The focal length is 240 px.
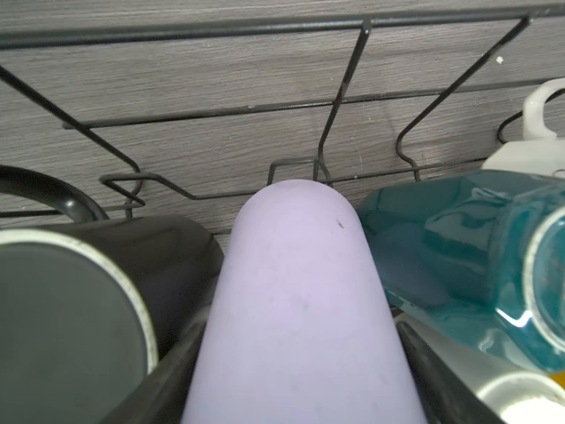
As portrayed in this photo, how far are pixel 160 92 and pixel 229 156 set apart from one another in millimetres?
75

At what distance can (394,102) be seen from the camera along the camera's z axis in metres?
0.211

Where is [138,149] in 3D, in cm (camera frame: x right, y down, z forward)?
(-11.5, -4.8, 19.8)

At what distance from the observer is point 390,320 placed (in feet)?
0.255

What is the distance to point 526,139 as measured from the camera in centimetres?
16.6

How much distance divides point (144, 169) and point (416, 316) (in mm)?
213

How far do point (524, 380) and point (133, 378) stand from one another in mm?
167

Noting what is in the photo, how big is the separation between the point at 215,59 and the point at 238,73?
0.070ft

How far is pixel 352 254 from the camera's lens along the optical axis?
0.087 metres

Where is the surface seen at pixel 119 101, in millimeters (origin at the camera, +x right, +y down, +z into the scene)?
(-131, -84, 198)

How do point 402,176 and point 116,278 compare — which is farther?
point 402,176

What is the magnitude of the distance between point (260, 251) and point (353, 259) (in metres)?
0.034

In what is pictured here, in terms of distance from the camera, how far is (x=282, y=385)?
0.059 m

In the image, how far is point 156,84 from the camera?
0.199 m

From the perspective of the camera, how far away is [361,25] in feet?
0.302

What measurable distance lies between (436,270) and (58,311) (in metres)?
0.137

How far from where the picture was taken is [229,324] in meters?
0.073

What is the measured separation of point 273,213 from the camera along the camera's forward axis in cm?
10.2

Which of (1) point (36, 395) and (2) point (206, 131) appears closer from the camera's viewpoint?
(1) point (36, 395)

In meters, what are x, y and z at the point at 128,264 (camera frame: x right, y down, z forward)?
(-0.049, 0.016, 0.081)

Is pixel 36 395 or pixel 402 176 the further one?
pixel 402 176
